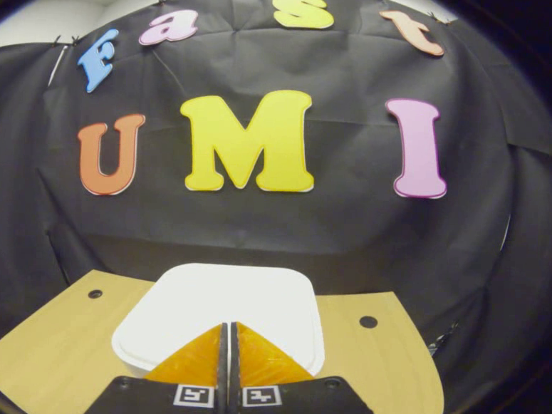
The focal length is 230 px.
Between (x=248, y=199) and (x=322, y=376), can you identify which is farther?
(x=248, y=199)

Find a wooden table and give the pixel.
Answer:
(59,360)

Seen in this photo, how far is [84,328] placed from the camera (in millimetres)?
350

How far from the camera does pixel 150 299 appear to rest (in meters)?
0.219

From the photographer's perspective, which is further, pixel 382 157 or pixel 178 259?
pixel 178 259

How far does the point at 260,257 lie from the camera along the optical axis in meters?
0.613

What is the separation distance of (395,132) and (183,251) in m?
0.718

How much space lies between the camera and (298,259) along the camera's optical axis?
609mm

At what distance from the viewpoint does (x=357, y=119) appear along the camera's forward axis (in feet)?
1.746

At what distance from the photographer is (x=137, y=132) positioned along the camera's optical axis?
573mm

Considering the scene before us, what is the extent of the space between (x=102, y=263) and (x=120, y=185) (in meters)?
0.374

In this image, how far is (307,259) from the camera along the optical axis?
0.608 metres

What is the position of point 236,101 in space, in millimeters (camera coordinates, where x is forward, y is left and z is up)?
(549, 93, 328)

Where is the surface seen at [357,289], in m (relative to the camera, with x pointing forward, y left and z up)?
(0.649, -0.274, -0.287)

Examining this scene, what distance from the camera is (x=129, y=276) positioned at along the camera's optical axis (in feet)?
2.162

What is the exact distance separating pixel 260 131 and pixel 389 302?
69.2 cm

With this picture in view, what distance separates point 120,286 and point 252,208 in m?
0.535

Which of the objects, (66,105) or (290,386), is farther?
(66,105)
